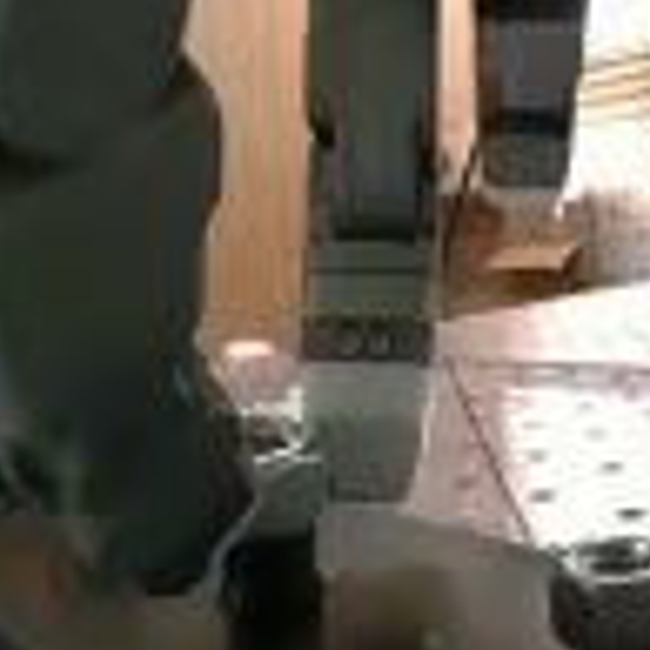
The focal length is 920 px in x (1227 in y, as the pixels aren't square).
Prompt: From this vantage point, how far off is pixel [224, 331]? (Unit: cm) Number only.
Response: 306.6

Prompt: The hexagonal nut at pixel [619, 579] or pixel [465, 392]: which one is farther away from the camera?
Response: pixel [465, 392]

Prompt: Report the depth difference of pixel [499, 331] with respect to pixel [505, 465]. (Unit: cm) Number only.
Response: 30.2

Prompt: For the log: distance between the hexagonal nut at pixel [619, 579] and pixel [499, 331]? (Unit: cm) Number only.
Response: 45.3

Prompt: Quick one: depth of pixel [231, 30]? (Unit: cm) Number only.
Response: 312.4

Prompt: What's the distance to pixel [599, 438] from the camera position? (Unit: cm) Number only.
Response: 24.2

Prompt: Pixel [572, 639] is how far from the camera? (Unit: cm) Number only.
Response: 8.4

